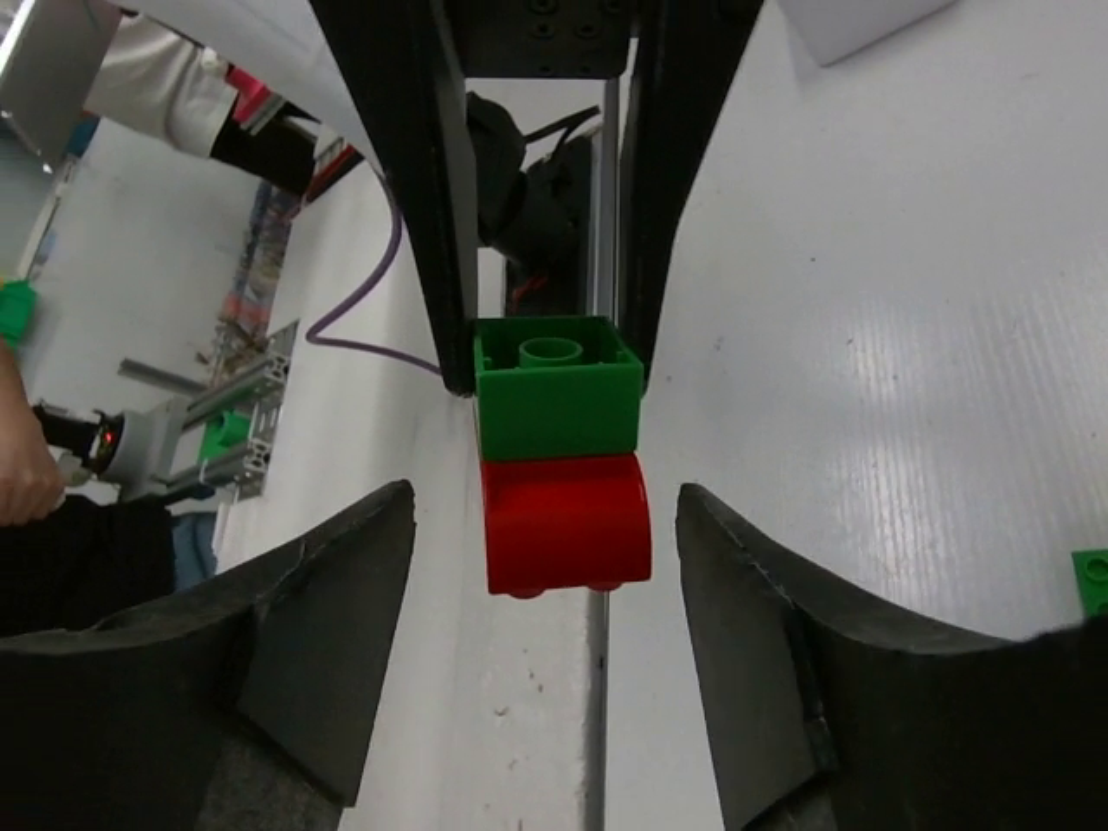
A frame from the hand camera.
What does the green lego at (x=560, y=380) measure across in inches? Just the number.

1.2

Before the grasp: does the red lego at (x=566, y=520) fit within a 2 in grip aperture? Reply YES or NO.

YES

